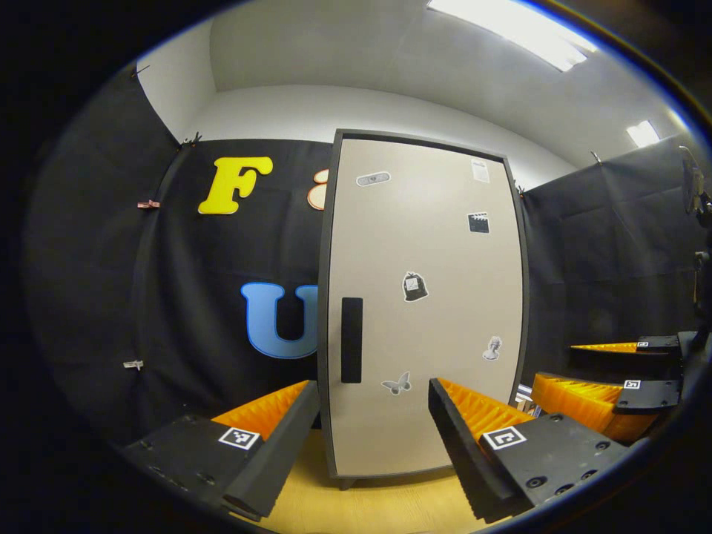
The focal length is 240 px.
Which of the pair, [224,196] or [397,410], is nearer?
[397,410]

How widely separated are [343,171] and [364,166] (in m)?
0.041

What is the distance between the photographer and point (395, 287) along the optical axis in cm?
36.8

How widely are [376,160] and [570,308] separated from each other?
1.331 meters

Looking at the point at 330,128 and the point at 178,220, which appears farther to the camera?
the point at 330,128

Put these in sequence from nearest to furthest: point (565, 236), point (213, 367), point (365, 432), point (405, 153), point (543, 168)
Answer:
1. point (365, 432)
2. point (405, 153)
3. point (213, 367)
4. point (565, 236)
5. point (543, 168)

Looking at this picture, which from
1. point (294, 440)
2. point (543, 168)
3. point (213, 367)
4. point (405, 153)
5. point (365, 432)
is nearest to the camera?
point (294, 440)

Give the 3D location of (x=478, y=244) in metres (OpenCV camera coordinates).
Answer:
(0.217, -0.047, 0.382)

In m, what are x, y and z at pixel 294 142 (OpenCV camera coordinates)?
(-0.307, -0.686, 0.987)

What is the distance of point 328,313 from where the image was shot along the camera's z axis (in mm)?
360

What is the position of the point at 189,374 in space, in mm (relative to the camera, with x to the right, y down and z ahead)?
(-685, 484, 693)

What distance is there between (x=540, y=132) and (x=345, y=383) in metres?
2.518

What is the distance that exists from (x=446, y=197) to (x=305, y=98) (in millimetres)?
1368

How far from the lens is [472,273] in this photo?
374mm

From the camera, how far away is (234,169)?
88.8 centimetres

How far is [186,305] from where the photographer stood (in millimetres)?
744

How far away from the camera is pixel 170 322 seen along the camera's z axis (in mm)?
713

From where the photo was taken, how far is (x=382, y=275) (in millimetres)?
371

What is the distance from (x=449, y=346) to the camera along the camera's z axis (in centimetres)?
35.4

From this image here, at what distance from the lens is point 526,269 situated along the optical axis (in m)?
0.375

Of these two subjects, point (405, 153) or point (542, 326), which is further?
point (542, 326)

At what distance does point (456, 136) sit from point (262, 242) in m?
1.408

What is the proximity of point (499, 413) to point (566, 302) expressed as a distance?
4.515ft
